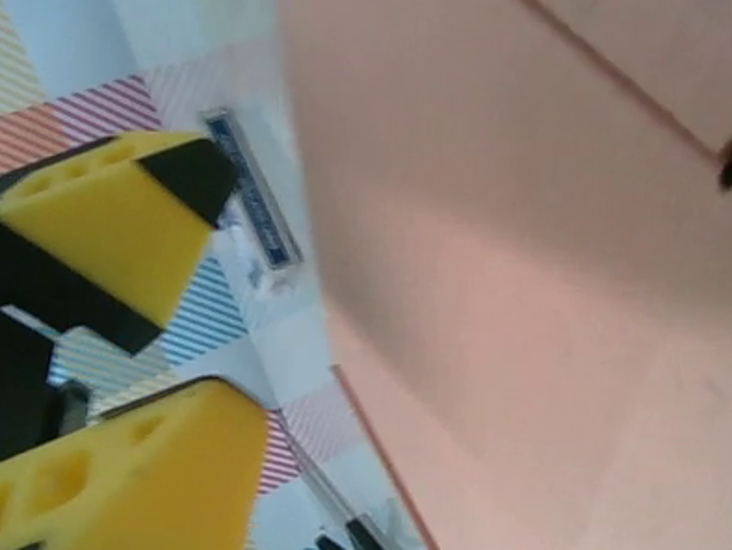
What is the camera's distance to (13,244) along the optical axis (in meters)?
0.20

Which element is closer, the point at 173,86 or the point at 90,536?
the point at 90,536

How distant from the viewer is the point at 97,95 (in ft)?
2.15

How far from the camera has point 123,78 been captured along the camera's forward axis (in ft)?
2.17

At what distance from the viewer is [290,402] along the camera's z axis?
0.61 m

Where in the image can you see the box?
(725, 433)

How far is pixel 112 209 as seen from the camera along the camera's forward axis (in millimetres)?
203

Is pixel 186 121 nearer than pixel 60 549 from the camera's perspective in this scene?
No

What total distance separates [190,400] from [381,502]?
357 mm

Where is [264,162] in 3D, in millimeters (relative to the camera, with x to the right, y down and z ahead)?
(-48, -53, 358)

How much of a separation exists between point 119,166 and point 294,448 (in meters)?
0.59

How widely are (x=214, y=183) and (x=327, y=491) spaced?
0.48 m

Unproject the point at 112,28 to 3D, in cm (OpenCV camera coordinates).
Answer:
(-21.5, -20.9, 65.0)

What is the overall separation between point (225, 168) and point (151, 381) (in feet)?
1.81

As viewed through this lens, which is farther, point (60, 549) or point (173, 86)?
point (173, 86)

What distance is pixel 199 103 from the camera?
44.5 centimetres

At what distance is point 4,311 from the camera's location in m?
0.22

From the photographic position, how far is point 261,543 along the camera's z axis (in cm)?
78.4
